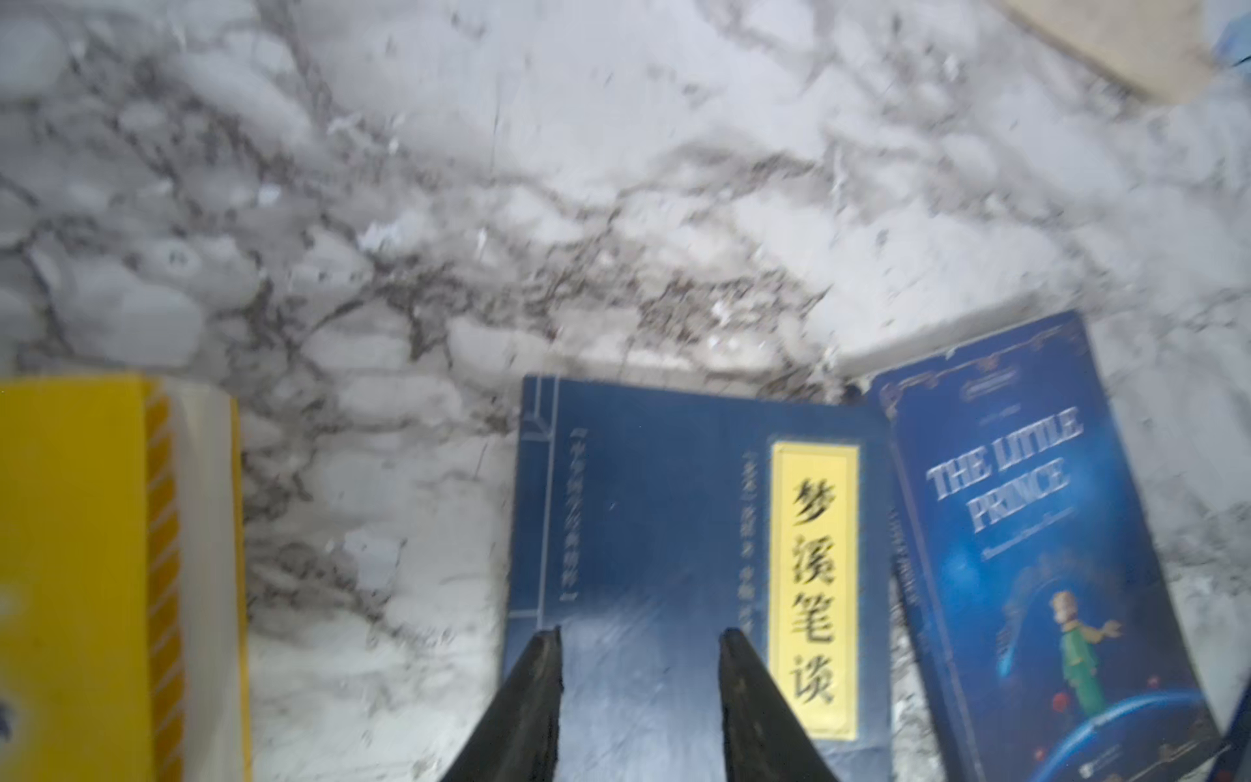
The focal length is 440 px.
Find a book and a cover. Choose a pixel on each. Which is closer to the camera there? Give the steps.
Book: at (1062, 685), depth: about 19.4 cm
Cover: at (701, 511), depth: about 14.2 cm
Comparison: 14.2 < 19.4
Closer to the camera: cover
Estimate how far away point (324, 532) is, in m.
0.123
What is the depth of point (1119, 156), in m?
0.284
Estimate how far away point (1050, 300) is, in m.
0.245
